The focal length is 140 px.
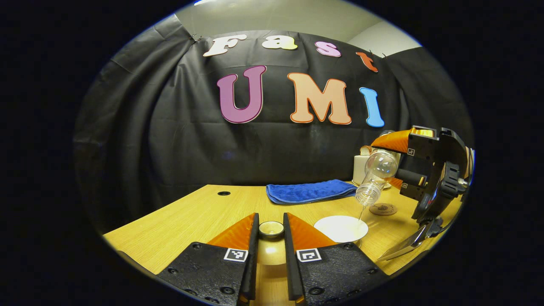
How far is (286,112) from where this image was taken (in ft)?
1.976

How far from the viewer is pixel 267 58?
0.583m

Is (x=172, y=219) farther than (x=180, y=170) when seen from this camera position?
No

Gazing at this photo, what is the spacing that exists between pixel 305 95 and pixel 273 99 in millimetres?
164

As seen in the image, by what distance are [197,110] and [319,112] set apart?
0.626 metres

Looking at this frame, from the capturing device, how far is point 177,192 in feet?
1.997

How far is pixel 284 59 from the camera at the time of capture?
585mm

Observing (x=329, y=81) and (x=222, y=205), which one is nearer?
(x=222, y=205)

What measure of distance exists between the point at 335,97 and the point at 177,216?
0.869 m

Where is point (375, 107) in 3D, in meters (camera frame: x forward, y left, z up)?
(0.618, -0.650, 0.355)

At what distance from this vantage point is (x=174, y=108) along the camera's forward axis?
0.574m

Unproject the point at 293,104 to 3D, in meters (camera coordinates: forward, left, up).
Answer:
(0.600, -0.104, 0.289)

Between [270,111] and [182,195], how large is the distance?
2.267 feet

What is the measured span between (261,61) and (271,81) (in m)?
0.178

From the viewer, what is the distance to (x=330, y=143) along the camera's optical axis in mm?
628

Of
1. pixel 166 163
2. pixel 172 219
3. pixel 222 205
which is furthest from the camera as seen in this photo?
pixel 166 163

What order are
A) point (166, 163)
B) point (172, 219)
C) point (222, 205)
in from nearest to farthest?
point (172, 219)
point (222, 205)
point (166, 163)

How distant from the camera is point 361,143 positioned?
0.623 m

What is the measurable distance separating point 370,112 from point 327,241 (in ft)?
2.815

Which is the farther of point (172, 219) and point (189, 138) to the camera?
point (189, 138)

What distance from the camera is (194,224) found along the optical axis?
24.2 cm

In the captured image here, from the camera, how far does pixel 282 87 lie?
23.43 inches

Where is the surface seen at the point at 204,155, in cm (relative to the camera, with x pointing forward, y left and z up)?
(62.1, 33.4, 1.3)
